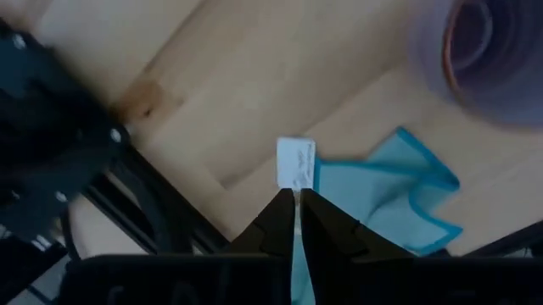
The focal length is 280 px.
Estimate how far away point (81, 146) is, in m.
0.25
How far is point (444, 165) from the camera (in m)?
0.24
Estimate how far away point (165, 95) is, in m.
0.25
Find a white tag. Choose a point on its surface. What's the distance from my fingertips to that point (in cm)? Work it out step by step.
Where the fingertips would meet: at (299, 203), depth: about 11.0 cm
White tag: at (295, 163), depth: about 26.1 cm
Forward = object depth - fingertip depth = 26.1 - 11.0 = 15.1 cm
Right of the fingertips: about 1.1 cm
Down from the fingertips: about -1.1 cm
Straight-line distance = sqrt(forward^2 + right^2 + down^2) = sqrt(15.1^2 + 1.1^2 + (-1.1)^2) = 15.2 cm
